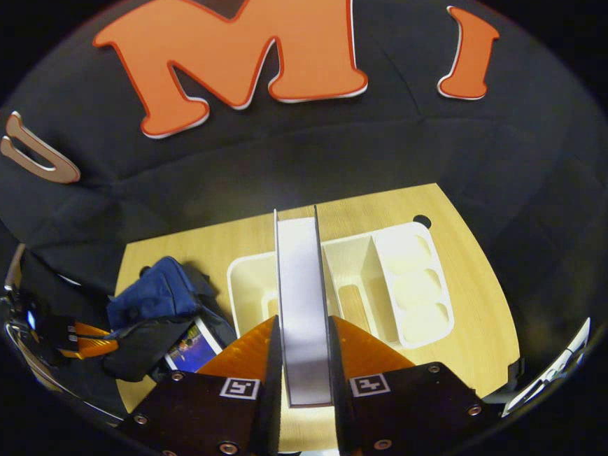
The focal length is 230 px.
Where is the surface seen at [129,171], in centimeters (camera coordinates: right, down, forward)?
(-34.3, -12.7, 33.2)

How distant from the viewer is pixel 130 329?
0.238 m

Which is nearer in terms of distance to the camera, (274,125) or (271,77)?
(271,77)

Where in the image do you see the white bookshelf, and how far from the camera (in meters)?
(406, 278), 0.328 meters

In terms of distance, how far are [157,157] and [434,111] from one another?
545 millimetres

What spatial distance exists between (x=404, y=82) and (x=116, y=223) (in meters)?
0.761

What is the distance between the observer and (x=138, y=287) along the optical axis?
0.417 m

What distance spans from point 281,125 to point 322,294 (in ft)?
1.029

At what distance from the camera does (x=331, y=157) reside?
0.434 meters

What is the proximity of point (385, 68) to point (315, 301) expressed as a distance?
14.66 inches

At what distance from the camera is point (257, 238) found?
0.572 metres

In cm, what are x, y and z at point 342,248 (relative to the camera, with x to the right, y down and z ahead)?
(6.5, 3.9, 37.3)

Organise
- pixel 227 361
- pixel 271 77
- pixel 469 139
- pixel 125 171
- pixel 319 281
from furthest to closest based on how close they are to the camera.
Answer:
pixel 469 139, pixel 125 171, pixel 271 77, pixel 319 281, pixel 227 361

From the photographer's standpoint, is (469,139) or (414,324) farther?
(469,139)

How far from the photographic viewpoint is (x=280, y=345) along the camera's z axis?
0.110 metres

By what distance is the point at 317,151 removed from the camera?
41.2cm

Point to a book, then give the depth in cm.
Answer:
[301, 298], 14.1 cm

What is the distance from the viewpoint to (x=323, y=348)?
0.121m

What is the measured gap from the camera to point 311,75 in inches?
9.71
